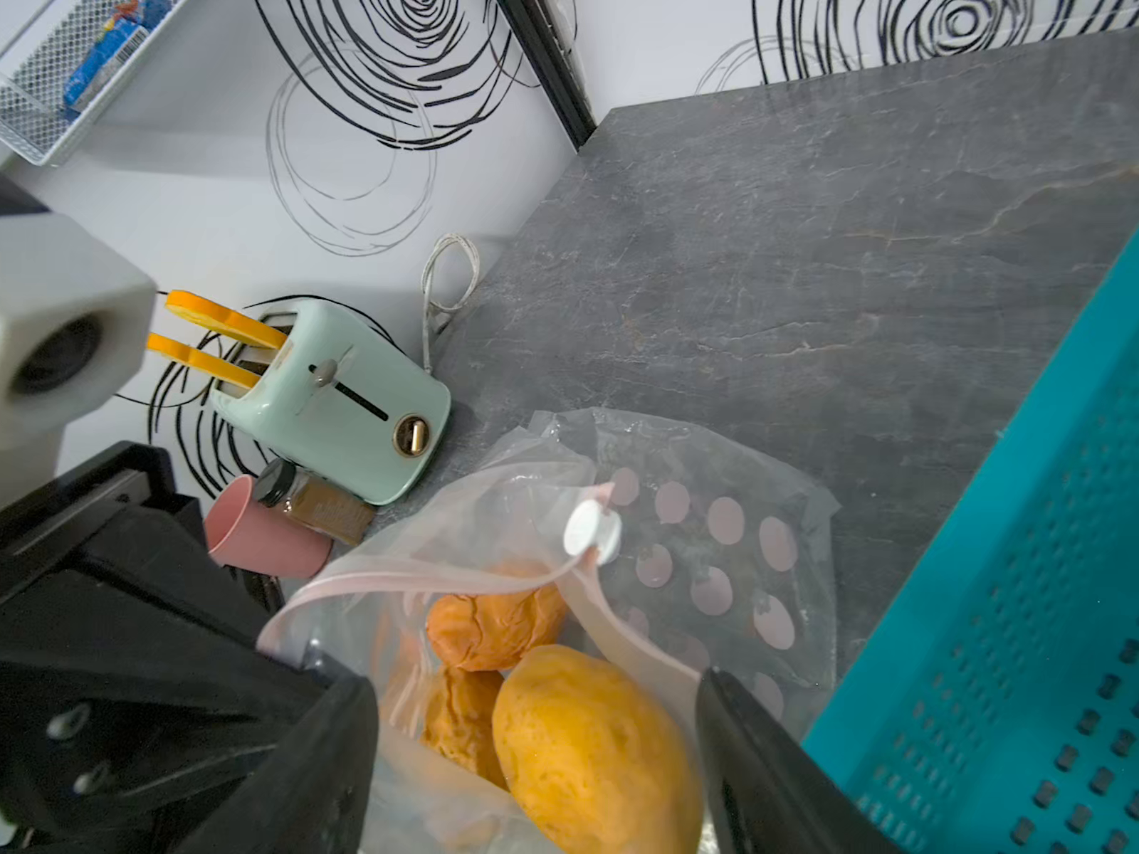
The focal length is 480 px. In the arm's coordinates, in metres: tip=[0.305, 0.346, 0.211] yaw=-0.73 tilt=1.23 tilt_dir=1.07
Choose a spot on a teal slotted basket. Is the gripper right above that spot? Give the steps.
Teal slotted basket: at (1025, 721)
Going straight down, the gripper lands at: (769, 786)
Offset right in the picture ≈ 0.101 m
Offset up in the picture ≈ 0.015 m
Picture right, in the arm's axes = (cos(yaw), sin(yaw)) = (cos(-0.73), sin(-0.73)) = (0.745, -0.667)
Picture up, in the arm's axes = (-sin(yaw), cos(yaw)) = (0.667, 0.745)
Move = offset right × picture right + offset up × picture up = 0.101 × (0.745, -0.667) + 0.015 × (0.667, 0.745) = (0.085, -0.056) m
New position = tip + move = (0.305, 0.346) + (0.085, -0.056) = (0.390, 0.290) m
Length of the move = √(0.085² + (-0.056)²) = 0.102 m
Lined up (within 0.02 m)? 0.102 ≥ 0.02, so no
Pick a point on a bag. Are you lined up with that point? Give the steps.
Bag: at (712, 591)
Going straight down, the gripper lands at: (769, 786)
Offset right in the picture ≈ -0.005 m
Offset up in the picture ≈ 0.085 m
Picture right, in the arm's axes = (cos(yaw), sin(yaw)) = (cos(-0.73), sin(-0.73)) = (0.745, -0.667)
Picture up, in the arm's axes = (-sin(yaw), cos(yaw)) = (0.667, 0.745)
Move = offset right × picture right + offset up × picture up = -0.005 × (0.745, -0.667) + 0.085 × (0.667, 0.745) = (0.053, 0.067) m
New position = tip + move = (0.305, 0.346) + (0.053, 0.067) = (0.358, 0.413) m
Length of the move = √(0.053² + 0.067²) = 0.085 m
Lined up (within 0.02 m)? 0.085 ≥ 0.02, so no
